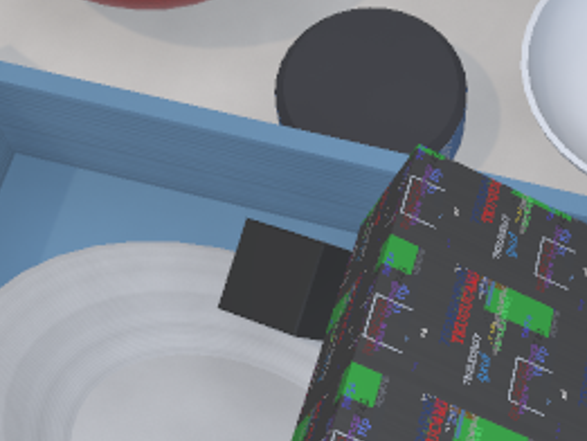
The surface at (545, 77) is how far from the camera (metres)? 0.608
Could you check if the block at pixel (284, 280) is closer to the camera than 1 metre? Yes.
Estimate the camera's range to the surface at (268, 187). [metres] 0.579
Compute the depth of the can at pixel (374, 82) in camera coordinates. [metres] 0.591
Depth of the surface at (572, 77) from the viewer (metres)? 0.618
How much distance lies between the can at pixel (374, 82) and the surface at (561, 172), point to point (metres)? 0.096
